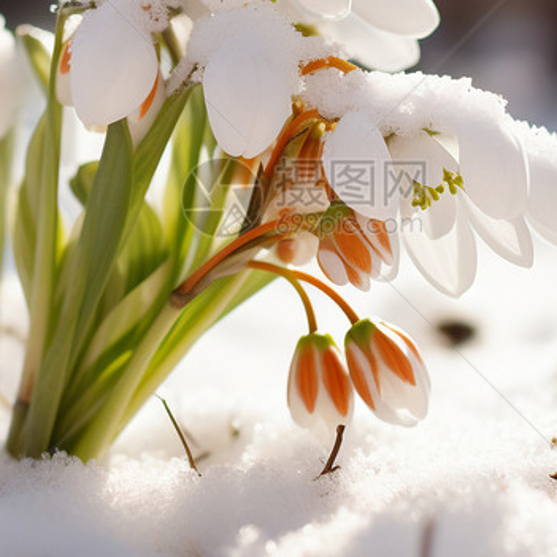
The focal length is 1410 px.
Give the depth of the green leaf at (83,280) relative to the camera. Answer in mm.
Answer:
307 mm
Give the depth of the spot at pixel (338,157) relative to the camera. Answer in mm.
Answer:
267 mm
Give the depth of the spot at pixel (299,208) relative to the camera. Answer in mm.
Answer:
295 mm
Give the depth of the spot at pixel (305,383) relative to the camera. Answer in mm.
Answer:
301 mm
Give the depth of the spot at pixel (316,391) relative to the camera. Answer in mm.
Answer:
301 mm
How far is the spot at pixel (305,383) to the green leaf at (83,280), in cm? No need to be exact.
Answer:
5 cm
